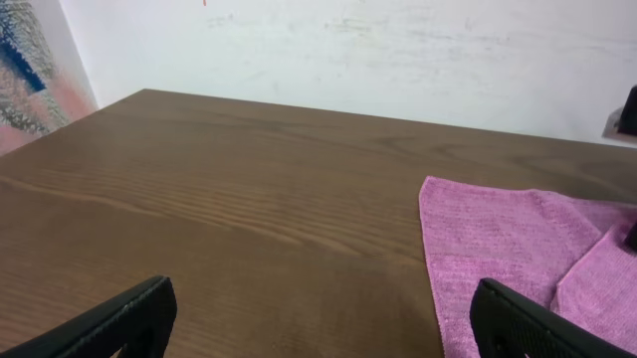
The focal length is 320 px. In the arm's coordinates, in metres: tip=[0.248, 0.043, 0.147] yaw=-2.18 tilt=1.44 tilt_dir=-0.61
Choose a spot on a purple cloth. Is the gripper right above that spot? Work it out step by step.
Purple cloth: pixel (535, 239)
Going straight down, the gripper lands: below the picture
Gap right in the picture ≈ 0.239 m
Gap up in the picture ≈ 0.195 m
Picture right, in the arm's axes = (cos(yaw), sin(yaw)) = (cos(-2.18), sin(-2.18)) = (-0.572, -0.820)
Picture up, in the arm's axes = (-sin(yaw), cos(yaw)) = (0.820, -0.572)
Move = gap right · picture right + gap up · picture up = 0.239 · (-0.572, -0.820) + 0.195 · (0.820, -0.572) = (0.023, -0.308) m
New position = tip + move = (0.248, 0.043) + (0.023, -0.308) = (0.271, -0.265) m
Length of the move = √(0.023² + (-0.308)²) = 0.309 m
Lined up (within 0.02 m)? 0.309 ≥ 0.02, so no
